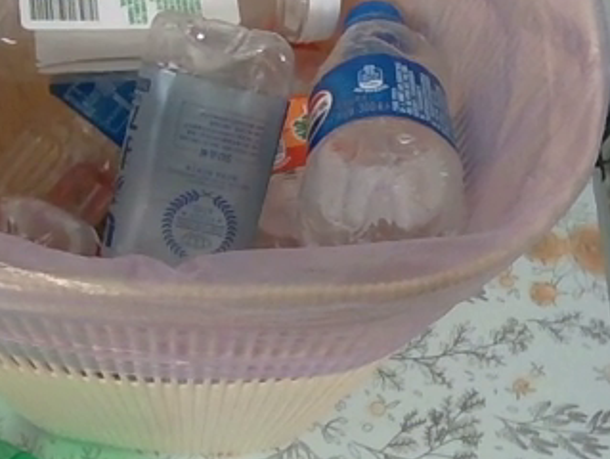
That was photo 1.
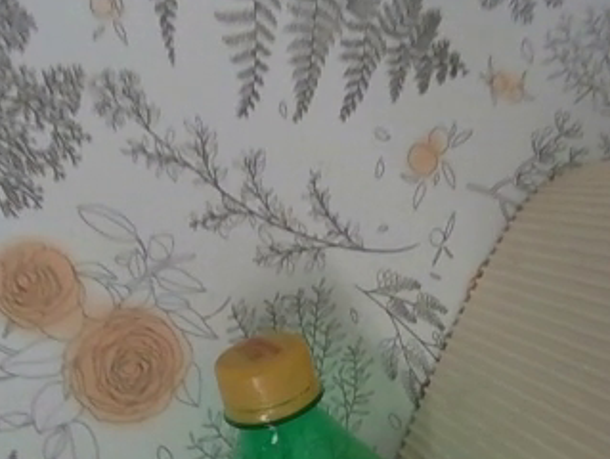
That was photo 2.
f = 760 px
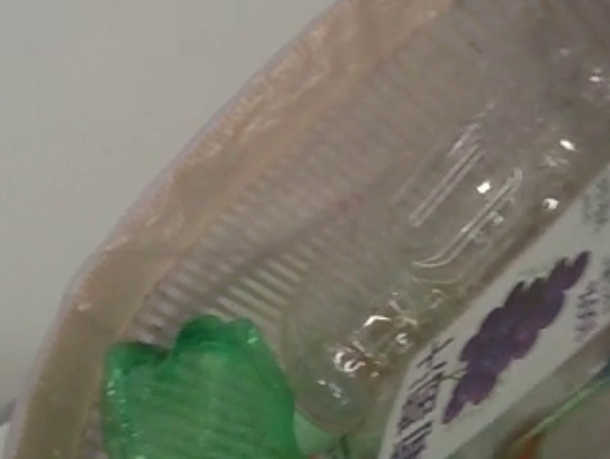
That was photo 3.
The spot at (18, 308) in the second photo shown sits 234 mm from the camera.
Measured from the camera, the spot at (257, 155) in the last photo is 236 mm away.
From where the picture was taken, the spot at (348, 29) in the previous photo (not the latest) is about 264 mm away.
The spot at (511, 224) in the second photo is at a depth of 297 mm.
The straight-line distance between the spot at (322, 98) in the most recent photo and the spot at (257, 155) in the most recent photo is 27 mm.
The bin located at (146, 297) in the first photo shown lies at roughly 163 mm from the camera.
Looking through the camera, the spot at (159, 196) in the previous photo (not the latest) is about 247 mm away.
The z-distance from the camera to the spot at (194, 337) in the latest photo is 240 mm.
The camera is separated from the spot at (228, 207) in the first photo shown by 291 mm.
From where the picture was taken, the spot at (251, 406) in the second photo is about 221 mm away.
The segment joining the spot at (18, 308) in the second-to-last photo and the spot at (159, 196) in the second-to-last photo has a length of 57 mm.
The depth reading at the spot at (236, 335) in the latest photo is 241 mm.
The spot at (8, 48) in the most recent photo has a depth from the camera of 409 mm.
